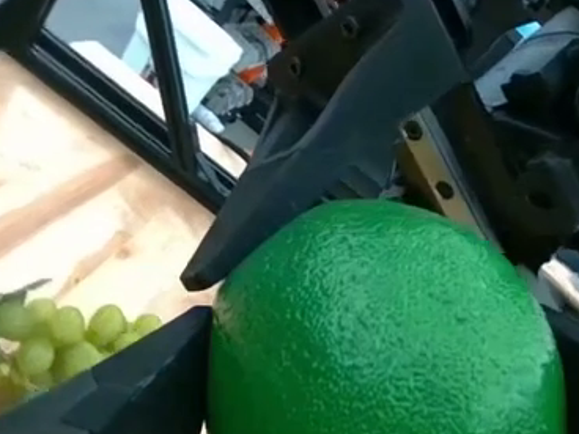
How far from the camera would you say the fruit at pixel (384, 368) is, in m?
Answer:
approximately 0.070m
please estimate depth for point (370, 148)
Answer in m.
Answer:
approximately 0.116m
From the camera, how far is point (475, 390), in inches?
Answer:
approximately 2.7in
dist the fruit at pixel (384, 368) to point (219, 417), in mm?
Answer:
approximately 29mm
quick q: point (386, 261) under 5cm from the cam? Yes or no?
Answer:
no
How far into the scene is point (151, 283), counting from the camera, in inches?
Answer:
approximately 16.5in
